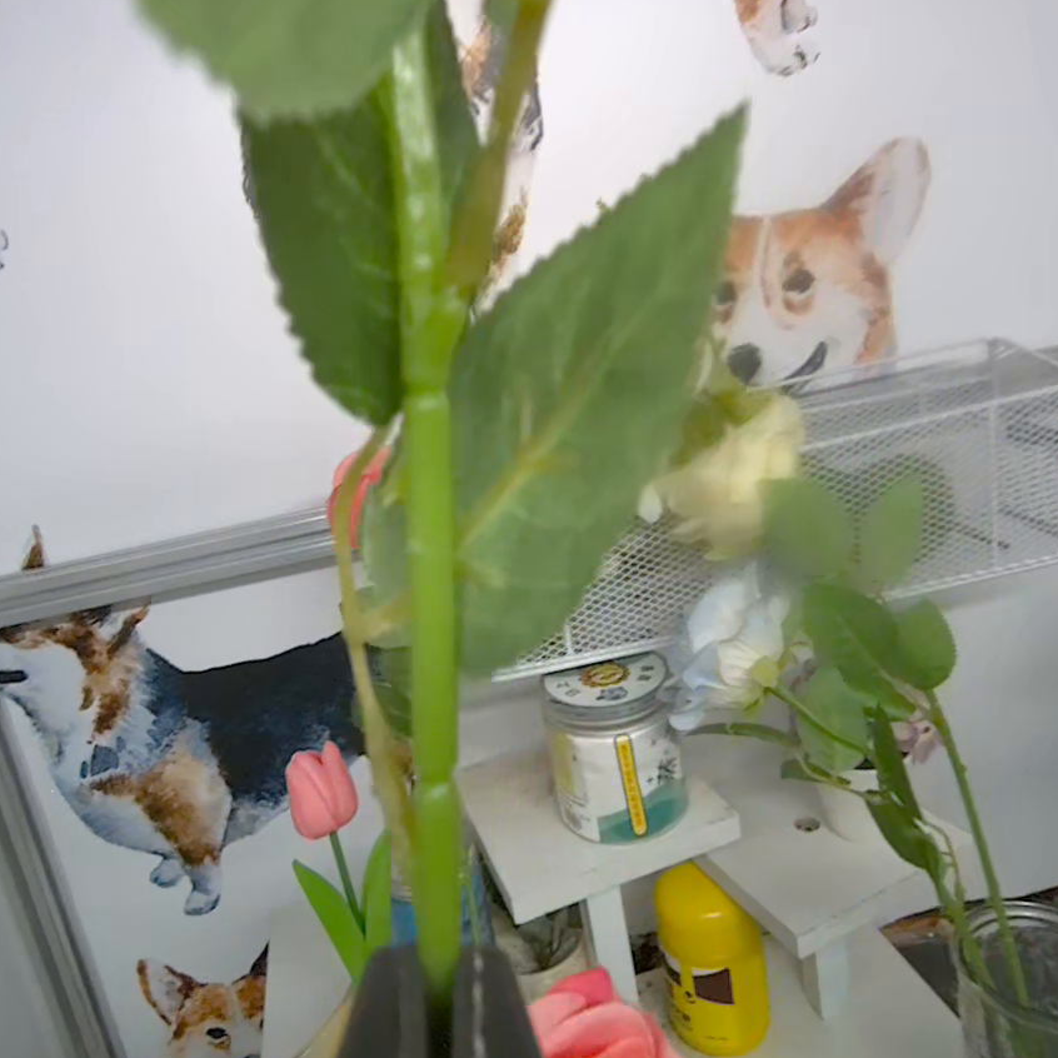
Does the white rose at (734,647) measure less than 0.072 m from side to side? yes
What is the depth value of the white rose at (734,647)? 43.0 cm
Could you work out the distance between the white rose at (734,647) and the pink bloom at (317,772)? 22.7 cm
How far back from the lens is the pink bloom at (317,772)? 45.0 cm
